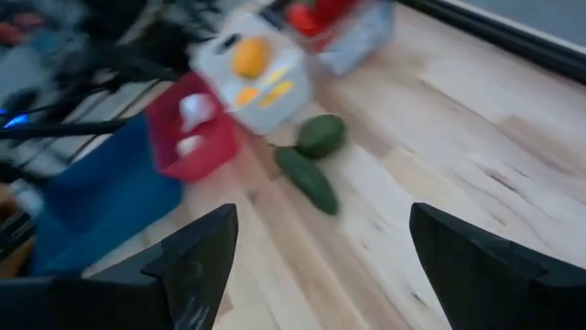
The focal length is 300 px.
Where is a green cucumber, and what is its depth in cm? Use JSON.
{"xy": [304, 174], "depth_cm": 39.6}
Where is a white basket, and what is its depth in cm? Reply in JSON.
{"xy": [263, 114], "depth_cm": 45.5}
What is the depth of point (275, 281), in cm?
37.4
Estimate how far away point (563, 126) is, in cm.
32.4
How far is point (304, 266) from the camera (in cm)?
36.8
